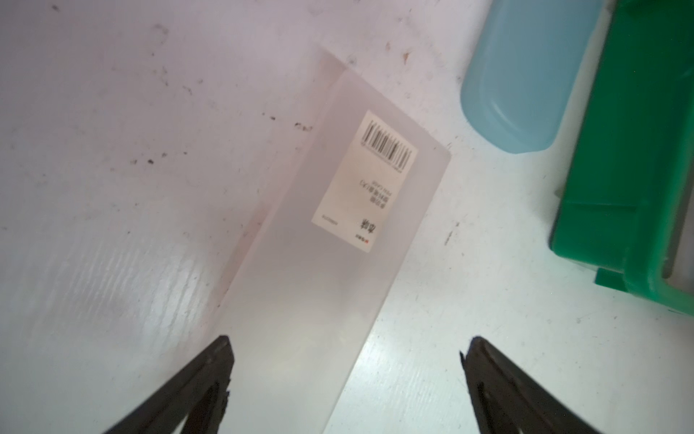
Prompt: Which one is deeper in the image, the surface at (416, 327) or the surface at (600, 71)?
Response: the surface at (600, 71)

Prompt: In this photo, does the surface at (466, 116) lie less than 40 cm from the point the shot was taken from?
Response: yes

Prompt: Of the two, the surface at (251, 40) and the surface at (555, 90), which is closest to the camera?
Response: the surface at (251, 40)

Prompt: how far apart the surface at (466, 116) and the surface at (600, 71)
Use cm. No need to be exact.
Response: about 14 cm

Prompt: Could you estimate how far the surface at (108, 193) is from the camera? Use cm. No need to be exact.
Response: about 11 cm

